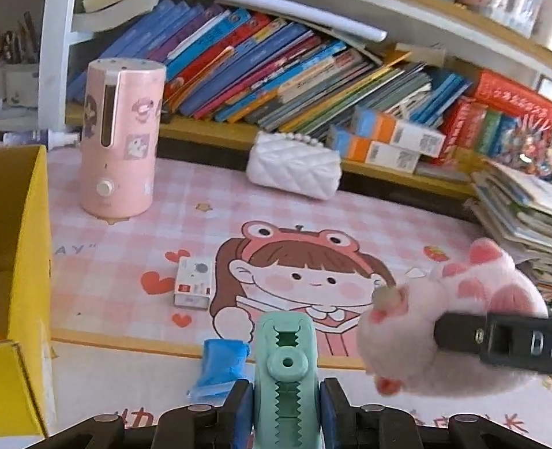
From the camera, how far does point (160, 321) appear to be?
1.078ft

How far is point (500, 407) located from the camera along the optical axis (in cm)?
31.8

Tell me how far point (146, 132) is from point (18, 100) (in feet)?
1.592

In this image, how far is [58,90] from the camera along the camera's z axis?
0.559 metres

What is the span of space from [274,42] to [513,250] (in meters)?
0.462

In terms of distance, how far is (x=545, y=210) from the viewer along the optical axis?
0.476 meters

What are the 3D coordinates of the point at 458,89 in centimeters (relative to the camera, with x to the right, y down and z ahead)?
(30.5, -23.9, 66.5)

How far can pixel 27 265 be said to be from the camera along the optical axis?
0.199 m

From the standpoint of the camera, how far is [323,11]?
0.591 meters

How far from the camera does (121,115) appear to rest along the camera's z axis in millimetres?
389

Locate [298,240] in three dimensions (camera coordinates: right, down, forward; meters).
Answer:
(0.025, 0.018, 0.488)

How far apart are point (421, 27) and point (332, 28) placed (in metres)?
0.236

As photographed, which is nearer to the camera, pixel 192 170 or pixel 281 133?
pixel 192 170

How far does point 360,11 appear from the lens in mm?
697

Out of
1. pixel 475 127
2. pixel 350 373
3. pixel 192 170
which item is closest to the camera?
pixel 350 373

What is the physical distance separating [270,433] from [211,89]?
0.618 meters

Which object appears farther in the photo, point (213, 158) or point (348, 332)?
point (213, 158)
